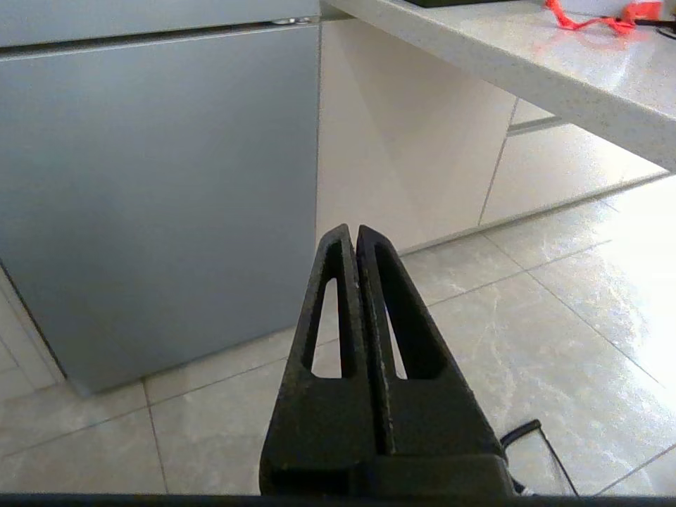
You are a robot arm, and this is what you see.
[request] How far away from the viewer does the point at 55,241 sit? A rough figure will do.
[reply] 74 cm
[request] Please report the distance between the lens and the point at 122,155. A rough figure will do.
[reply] 72 cm
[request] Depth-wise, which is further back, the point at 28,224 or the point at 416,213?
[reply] the point at 416,213
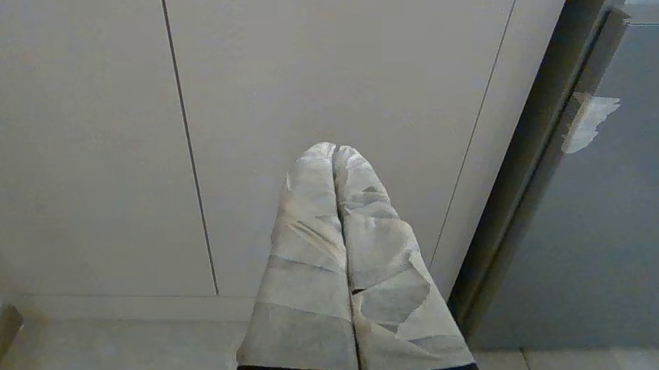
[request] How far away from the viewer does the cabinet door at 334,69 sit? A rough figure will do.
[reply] 79 cm
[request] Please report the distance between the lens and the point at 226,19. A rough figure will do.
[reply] 71 cm
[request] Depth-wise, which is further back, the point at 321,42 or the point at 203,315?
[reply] the point at 203,315
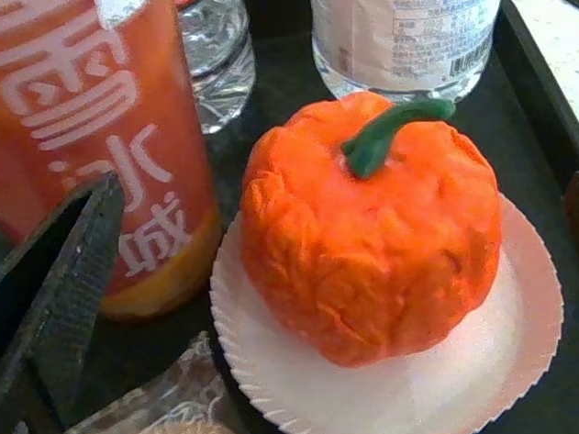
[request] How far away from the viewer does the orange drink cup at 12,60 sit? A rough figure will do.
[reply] 10 cm
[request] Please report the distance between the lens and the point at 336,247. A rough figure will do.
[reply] 15 cm
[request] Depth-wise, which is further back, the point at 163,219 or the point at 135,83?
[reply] the point at 163,219
